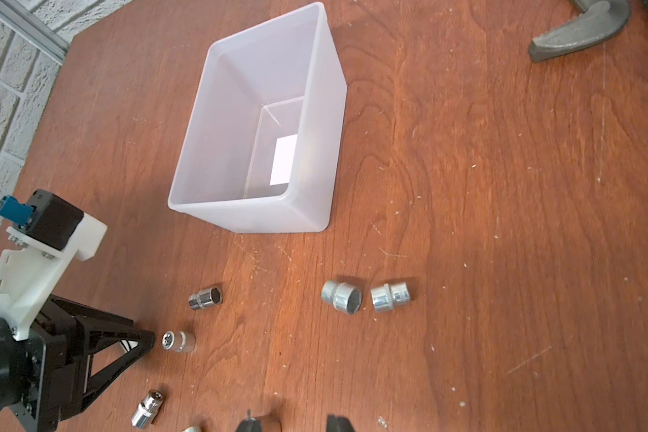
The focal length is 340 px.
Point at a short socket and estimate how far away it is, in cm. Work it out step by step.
Pixel: (340, 294)
Edges: (322, 288), (361, 304)
Apparent size = √((361 - 322)² + (304 - 288)²) = 42 px
Real size ≈ 2.8 cm
Distance from the camera = focal length · real size / apparent size = 340 · 2.8 / 42 = 22.7 cm
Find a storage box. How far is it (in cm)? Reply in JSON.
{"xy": [259, 152], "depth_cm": 32.6}
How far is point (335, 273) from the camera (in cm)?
25.1
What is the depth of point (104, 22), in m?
0.660
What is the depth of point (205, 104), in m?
0.287
